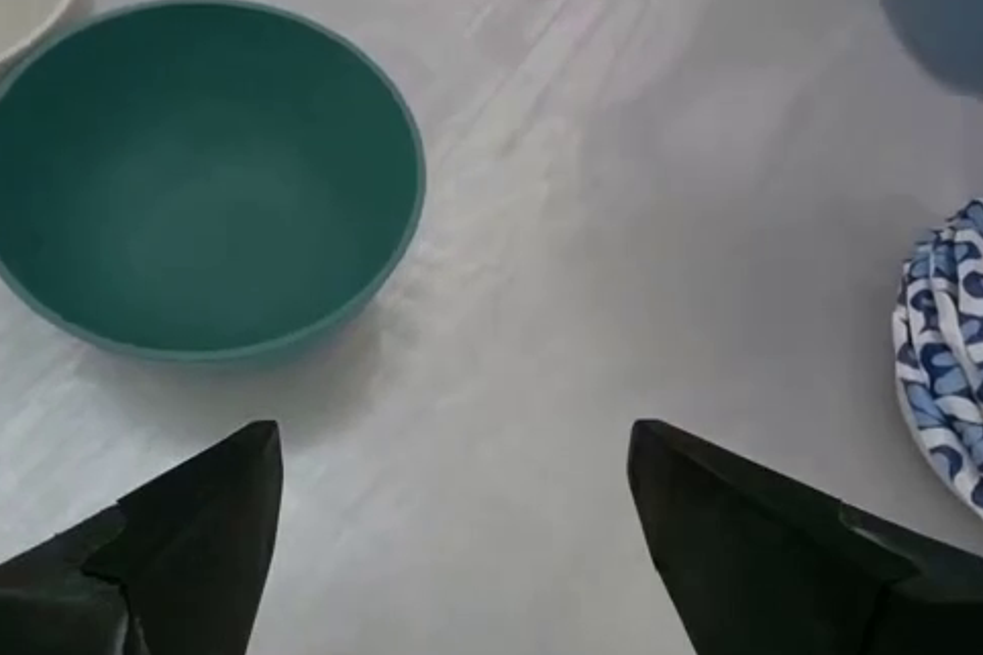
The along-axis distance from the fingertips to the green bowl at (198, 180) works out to 188 mm.
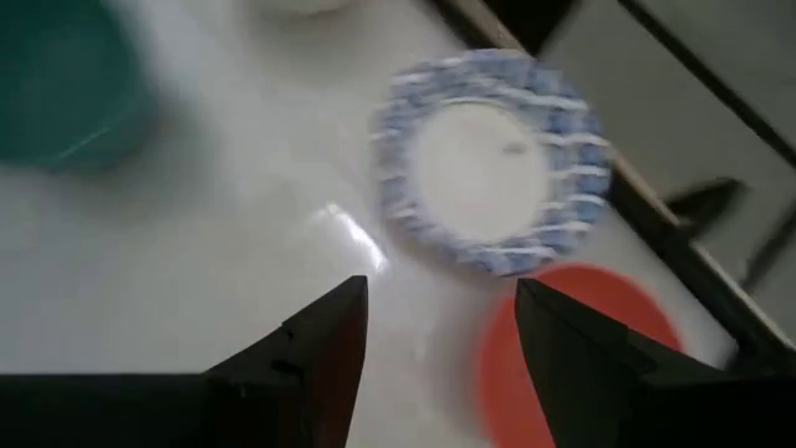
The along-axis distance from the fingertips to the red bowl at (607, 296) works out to 166 mm.
